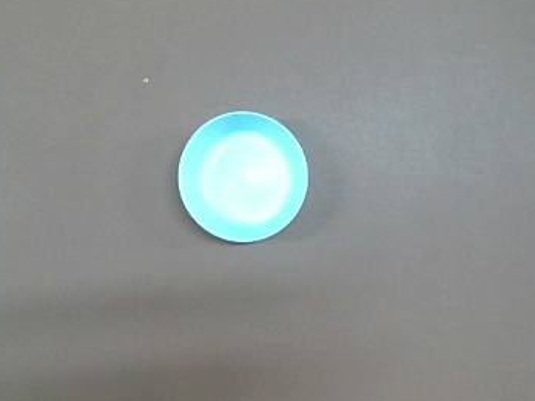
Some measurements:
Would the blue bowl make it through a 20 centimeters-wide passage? Yes.
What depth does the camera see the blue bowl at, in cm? 58.5 centimeters.
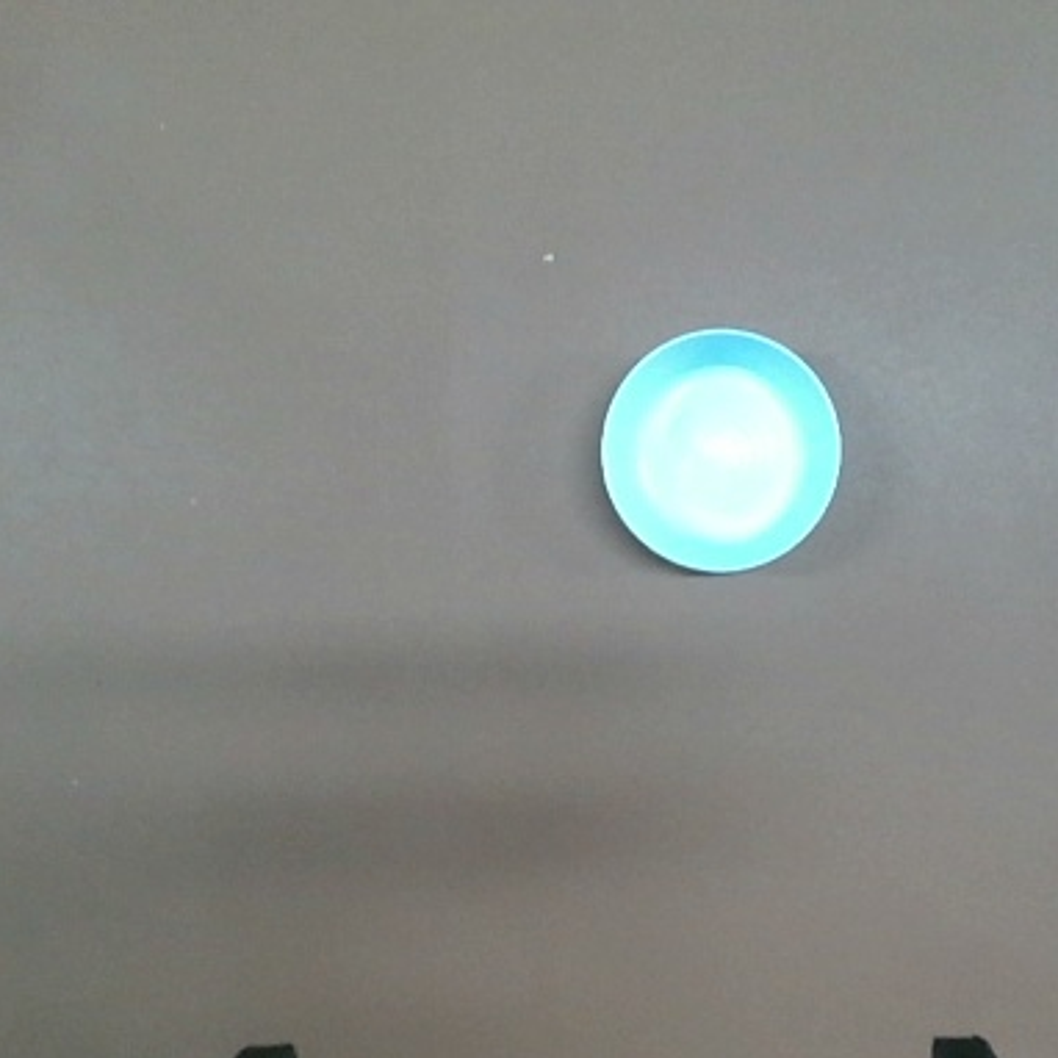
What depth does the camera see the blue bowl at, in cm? 57.1 centimeters.
